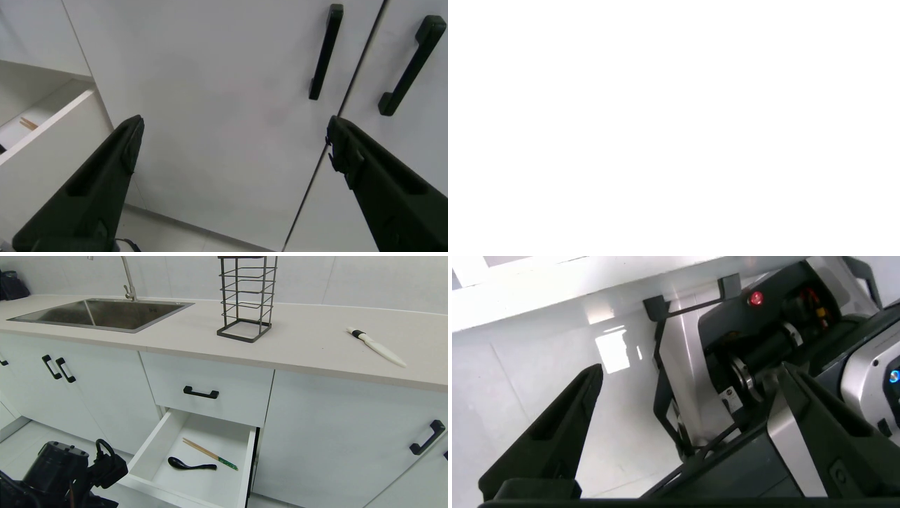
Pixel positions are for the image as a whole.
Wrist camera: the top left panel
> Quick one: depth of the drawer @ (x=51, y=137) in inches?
15.3 in.
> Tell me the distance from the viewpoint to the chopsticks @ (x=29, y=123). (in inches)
22.7 in.
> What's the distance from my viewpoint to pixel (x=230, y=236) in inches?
25.4 in.
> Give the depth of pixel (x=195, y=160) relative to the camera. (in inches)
18.6 in.
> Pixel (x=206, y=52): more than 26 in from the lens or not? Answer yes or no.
No.
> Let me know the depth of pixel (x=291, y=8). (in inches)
10.1 in.
